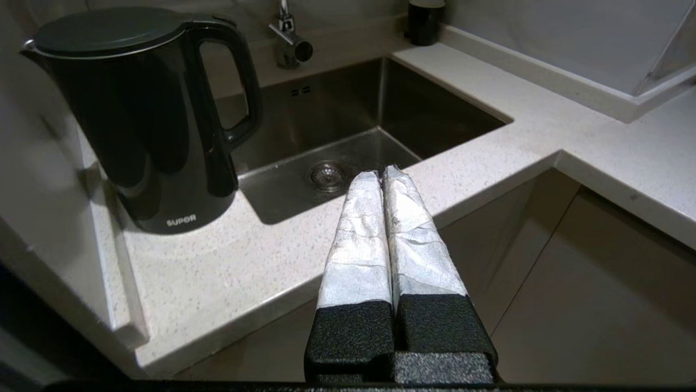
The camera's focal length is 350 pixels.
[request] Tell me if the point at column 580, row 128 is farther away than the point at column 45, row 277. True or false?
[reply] True.
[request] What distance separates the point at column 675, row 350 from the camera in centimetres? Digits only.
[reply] 58.2
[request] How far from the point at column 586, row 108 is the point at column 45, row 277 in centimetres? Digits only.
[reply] 84.3
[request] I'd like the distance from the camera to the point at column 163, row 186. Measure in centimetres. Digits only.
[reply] 40.1
